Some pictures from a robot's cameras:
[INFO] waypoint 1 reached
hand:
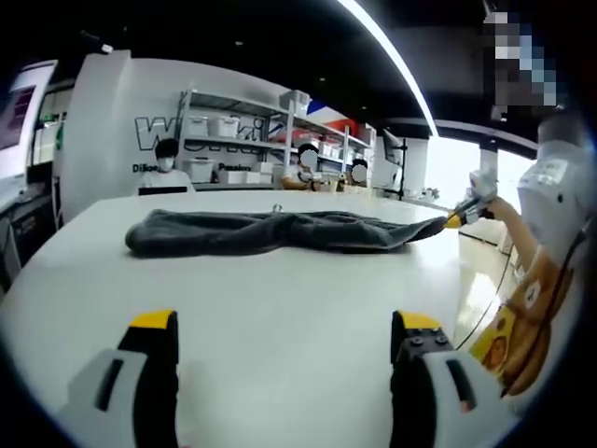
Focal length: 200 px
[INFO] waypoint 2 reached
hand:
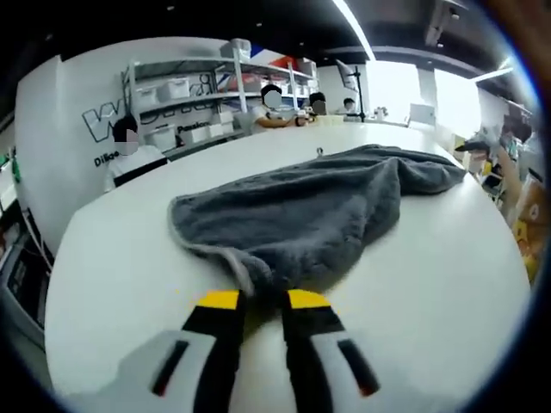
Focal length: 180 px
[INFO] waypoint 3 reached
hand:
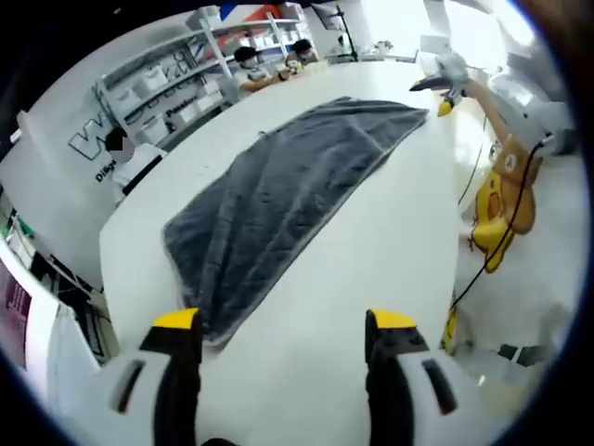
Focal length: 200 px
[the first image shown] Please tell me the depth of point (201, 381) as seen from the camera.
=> Approx. 91 mm
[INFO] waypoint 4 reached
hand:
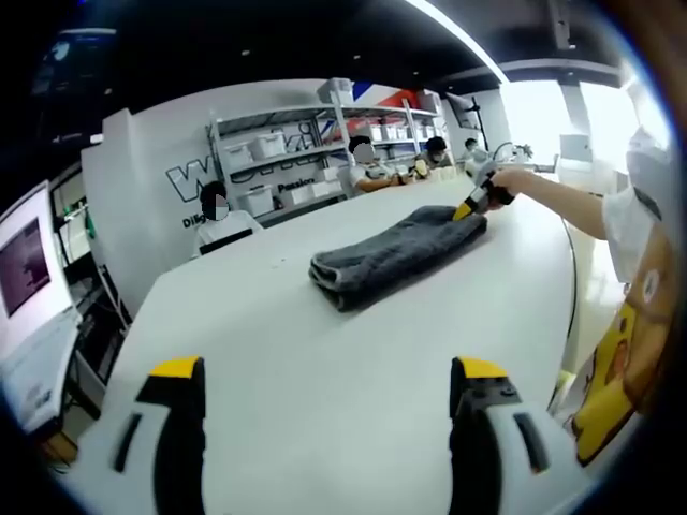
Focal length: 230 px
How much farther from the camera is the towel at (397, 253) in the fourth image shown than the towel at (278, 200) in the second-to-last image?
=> 61 mm
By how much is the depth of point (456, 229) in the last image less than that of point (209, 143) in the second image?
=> 1766 mm
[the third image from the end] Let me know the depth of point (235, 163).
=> Approx. 533 mm
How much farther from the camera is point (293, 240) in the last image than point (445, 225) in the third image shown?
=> 584 mm
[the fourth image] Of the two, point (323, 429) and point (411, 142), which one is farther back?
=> Point (411, 142)
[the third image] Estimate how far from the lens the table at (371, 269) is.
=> Approx. 207 mm
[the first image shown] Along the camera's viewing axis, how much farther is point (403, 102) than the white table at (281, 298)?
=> Approx. 3377 mm
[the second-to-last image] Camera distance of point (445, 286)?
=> Approx. 159 mm
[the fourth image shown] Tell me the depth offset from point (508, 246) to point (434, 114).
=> Approx. 3565 mm
